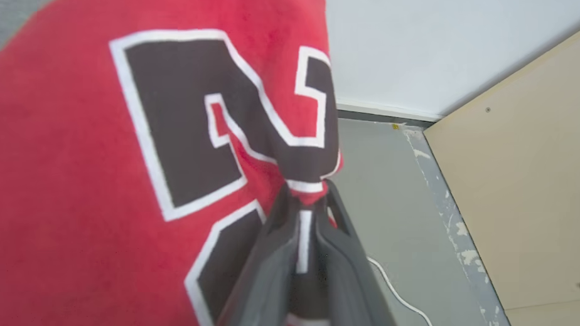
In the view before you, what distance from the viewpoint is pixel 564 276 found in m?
0.668

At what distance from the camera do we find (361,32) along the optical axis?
1.823 ft

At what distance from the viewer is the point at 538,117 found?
0.723m

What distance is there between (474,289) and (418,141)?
464 mm

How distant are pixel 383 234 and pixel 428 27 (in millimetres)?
446

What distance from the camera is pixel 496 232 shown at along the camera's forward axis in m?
0.798

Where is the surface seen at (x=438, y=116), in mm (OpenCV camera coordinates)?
(478, -152, 948)

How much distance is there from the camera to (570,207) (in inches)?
26.20

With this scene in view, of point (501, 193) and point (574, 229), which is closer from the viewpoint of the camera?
point (574, 229)

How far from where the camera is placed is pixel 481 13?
57.8cm

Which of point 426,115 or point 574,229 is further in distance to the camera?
point 426,115

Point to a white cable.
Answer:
(418, 311)

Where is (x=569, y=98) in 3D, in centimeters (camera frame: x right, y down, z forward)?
(67.2, -15.8, 66.8)

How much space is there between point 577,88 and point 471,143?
11.04 inches

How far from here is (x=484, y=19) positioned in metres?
0.593

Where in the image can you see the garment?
(73, 200)

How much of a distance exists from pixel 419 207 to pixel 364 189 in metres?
0.192

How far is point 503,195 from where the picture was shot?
2.604 ft

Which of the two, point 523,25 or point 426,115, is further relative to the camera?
point 426,115
